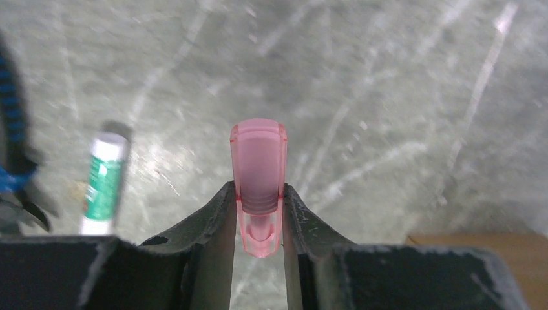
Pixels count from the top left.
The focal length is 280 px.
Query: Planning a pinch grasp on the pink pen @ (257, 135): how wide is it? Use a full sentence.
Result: The pink pen @ (257, 135) is roughly 2.2 cm across.
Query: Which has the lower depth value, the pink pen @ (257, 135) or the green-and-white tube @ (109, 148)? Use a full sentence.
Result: Measured from the camera, the closer of the pink pen @ (257, 135) and the green-and-white tube @ (109, 148) is the pink pen.
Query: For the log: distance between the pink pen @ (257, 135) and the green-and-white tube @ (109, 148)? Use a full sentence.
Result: The pink pen @ (257, 135) and the green-and-white tube @ (109, 148) sit about 11.6 cm from each other.
